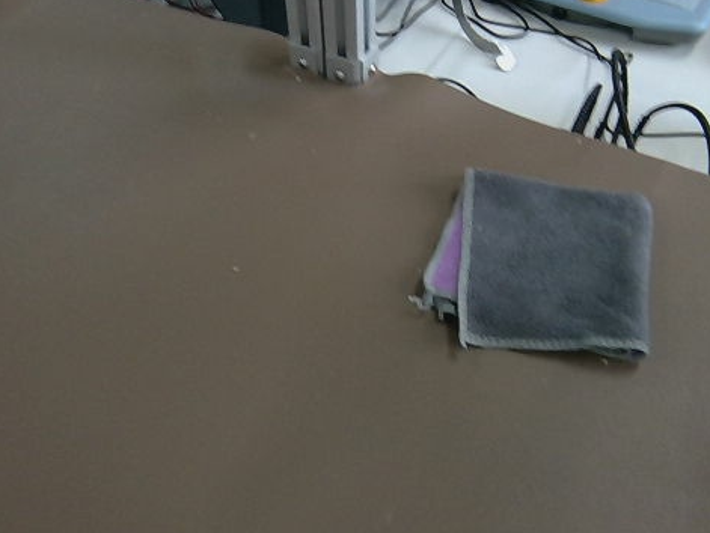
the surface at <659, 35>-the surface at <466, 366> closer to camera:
The surface at <466, 366>.
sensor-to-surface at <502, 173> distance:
463 mm.
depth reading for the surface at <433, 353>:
396 mm.
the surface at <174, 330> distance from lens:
412 mm.
